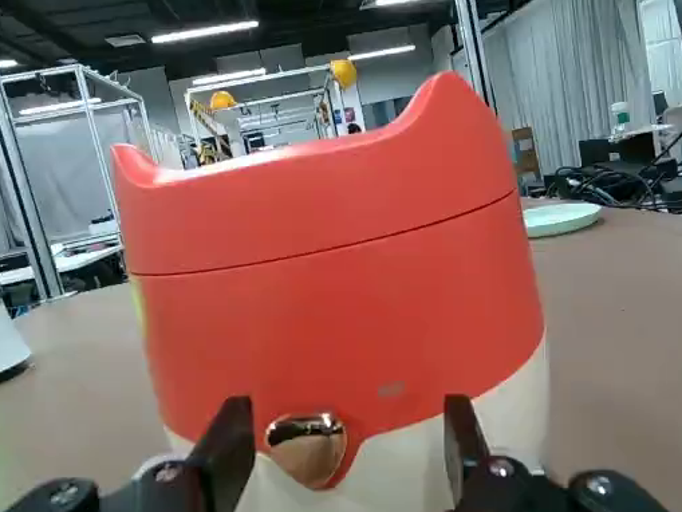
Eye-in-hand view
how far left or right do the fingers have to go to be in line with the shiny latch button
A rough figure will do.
left by 15 mm

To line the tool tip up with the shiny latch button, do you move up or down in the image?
down

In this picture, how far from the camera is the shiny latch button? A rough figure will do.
161 mm

